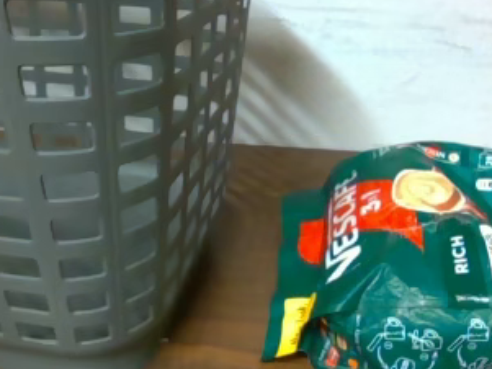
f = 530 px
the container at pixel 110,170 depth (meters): 0.230
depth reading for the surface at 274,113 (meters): 0.623
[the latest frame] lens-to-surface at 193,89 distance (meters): 0.274
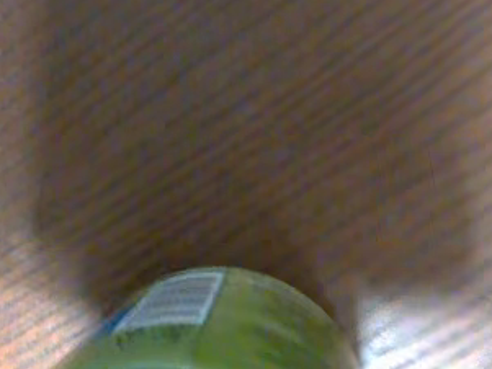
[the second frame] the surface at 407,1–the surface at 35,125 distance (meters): 0.092
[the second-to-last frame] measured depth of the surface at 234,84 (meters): 0.366
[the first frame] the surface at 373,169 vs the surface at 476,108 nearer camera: surface at 373,169
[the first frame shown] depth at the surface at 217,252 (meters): 0.439
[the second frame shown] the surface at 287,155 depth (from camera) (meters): 0.126
